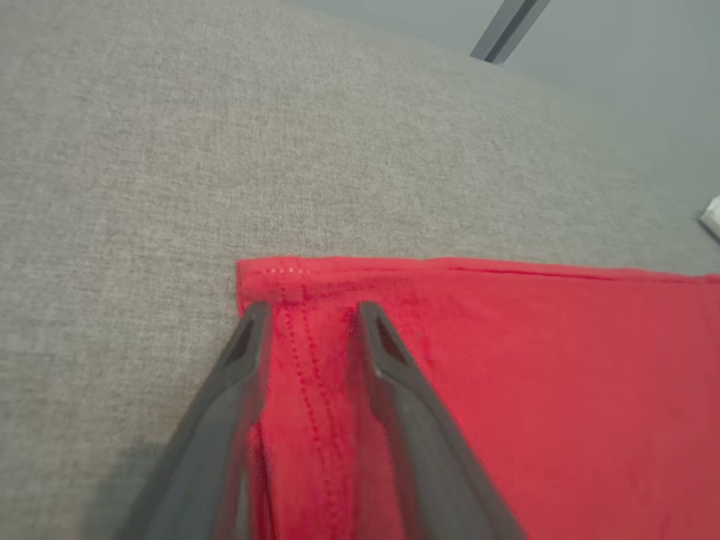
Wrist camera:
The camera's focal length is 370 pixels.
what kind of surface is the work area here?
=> Grey woven fabric surface
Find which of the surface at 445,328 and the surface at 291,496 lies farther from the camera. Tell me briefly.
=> The surface at 445,328 is the farther one.
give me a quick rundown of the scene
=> A piece of red cloth with a line of stitching near its edge lies on a grey, fabric-like surface. Two dark grey gripper fingers reach in from the bottom, over the cloth's left part. A plain grey area with a dark strip is at the top right, and a small white object is cut off at the right edge.
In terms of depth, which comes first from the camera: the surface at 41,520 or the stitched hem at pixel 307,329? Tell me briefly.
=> The closer one is the surface at 41,520.
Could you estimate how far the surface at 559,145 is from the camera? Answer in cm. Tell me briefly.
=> About 22 centimeters.
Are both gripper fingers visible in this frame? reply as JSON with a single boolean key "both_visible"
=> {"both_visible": true}
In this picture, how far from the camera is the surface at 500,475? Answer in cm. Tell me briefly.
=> Approximately 10 centimeters.
